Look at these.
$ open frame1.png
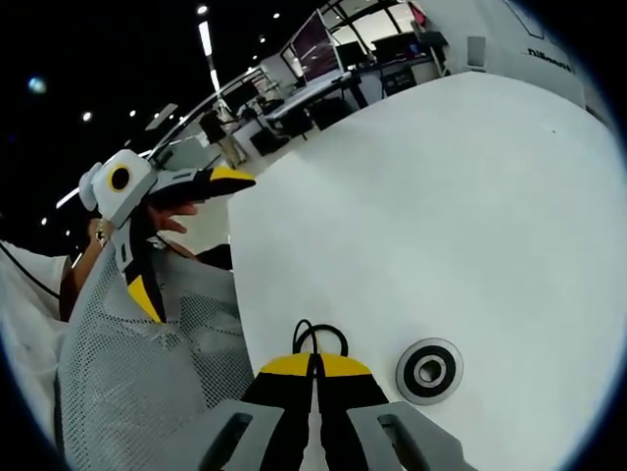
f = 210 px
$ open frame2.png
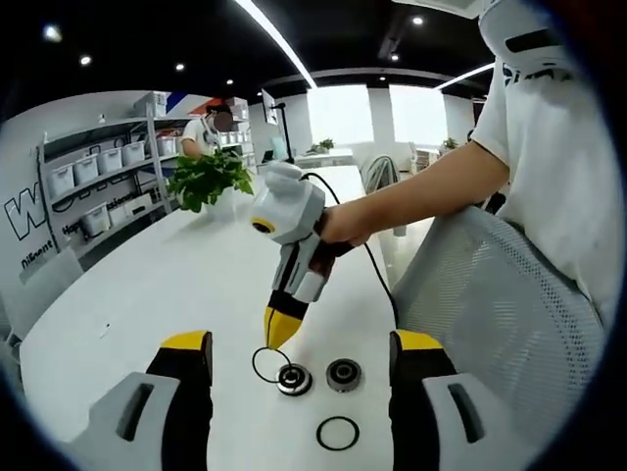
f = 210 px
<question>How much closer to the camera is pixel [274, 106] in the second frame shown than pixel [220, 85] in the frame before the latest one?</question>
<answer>164 cm.</answer>
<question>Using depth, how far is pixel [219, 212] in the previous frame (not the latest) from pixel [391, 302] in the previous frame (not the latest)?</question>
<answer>293 cm.</answer>
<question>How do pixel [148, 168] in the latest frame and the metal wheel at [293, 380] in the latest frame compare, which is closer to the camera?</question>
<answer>The metal wheel at [293, 380] in the latest frame.</answer>
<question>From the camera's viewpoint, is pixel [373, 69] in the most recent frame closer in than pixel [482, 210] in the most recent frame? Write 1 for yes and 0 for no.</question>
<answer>0</answer>
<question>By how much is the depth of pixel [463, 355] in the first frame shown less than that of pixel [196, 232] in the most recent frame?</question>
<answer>63 cm.</answer>
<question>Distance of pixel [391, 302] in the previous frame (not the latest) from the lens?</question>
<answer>15 cm.</answer>
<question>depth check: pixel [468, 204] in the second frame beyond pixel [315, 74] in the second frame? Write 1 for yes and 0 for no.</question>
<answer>0</answer>
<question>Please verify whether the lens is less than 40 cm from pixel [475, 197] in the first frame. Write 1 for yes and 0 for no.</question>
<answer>1</answer>
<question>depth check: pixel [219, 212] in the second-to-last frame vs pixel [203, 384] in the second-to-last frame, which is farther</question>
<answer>Pixel [219, 212] in the second-to-last frame.</answer>
